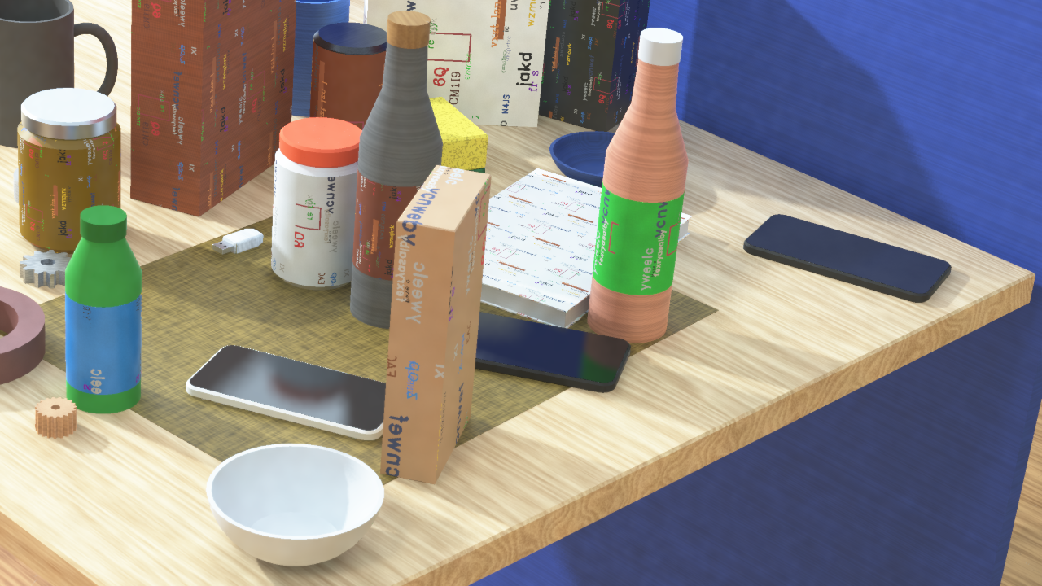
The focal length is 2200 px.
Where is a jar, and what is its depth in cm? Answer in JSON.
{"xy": [66, 163], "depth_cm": 163.9}
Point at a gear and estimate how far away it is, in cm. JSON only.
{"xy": [55, 417], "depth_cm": 143.4}
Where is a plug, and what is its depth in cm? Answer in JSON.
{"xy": [239, 242], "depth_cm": 170.0}
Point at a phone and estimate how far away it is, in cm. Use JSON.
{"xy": [549, 353], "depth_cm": 158.5}
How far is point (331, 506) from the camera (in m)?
1.378
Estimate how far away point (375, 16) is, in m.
1.916
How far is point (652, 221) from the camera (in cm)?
158.3
